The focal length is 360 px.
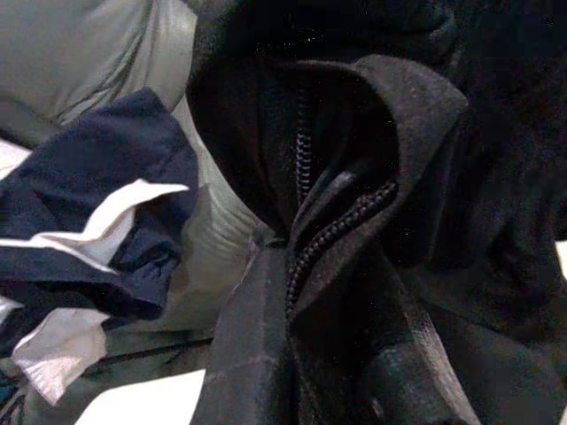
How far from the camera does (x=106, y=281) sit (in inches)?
16.74

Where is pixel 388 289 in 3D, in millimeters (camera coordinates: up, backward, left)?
(-14, -62, -17)

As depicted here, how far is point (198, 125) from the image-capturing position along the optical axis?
0.076 metres

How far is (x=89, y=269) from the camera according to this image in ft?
1.376

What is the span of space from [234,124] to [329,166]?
0.071 feet

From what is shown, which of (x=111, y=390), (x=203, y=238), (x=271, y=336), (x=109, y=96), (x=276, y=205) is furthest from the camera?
(x=109, y=96)

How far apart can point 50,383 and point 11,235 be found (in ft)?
0.667

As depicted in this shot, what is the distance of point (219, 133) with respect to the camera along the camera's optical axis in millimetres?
76

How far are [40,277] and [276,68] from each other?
439 mm

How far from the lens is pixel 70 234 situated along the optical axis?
1.393 ft

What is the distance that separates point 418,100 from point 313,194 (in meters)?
0.024

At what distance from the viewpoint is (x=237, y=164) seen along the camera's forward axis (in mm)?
79

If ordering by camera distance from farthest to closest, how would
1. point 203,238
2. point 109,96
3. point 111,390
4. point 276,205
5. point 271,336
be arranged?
point 109,96
point 203,238
point 111,390
point 276,205
point 271,336

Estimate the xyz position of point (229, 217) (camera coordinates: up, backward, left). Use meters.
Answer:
(-0.011, -0.604, 0.099)

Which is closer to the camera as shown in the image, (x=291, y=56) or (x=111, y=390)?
(x=291, y=56)

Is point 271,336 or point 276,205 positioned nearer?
point 271,336

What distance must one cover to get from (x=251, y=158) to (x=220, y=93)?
0.015 m

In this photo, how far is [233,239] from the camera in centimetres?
62.5

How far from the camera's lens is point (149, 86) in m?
0.842

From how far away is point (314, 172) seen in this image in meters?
0.071

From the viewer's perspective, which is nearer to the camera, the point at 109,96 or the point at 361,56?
the point at 361,56

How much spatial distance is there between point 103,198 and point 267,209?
0.463 m

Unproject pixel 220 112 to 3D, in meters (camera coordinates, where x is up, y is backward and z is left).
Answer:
(0.020, -0.072, 0.014)
